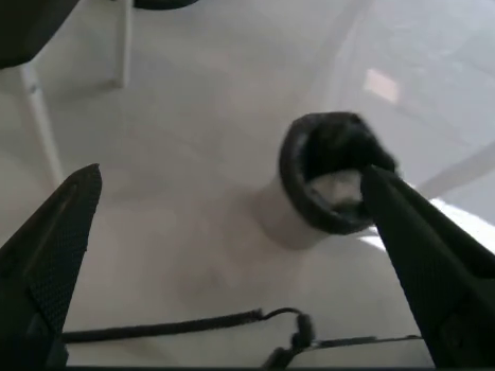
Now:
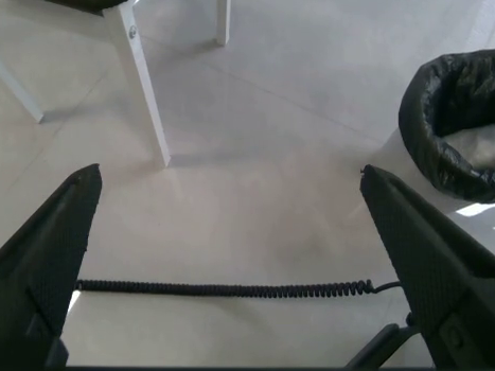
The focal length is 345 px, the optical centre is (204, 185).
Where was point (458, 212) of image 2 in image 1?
[323, 244]
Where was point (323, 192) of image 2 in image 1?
[218, 228]
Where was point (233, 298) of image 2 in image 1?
[137, 338]
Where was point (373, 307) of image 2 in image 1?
[264, 331]
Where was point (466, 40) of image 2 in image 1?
[325, 97]
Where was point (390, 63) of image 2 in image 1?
[270, 112]
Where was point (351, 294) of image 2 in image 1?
[245, 322]
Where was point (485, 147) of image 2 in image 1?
[341, 189]
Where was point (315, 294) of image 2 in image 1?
[214, 325]
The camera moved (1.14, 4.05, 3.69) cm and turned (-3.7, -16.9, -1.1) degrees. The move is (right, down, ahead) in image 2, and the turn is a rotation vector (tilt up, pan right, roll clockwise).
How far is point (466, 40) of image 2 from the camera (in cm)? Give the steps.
In image 1: (325, 97)
Lens distortion: too large to triangulate
Depth ~ 92.1 cm
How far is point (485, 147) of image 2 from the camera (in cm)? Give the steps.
In image 1: (341, 189)
Lens distortion: too large to triangulate
Depth ~ 62.9 cm
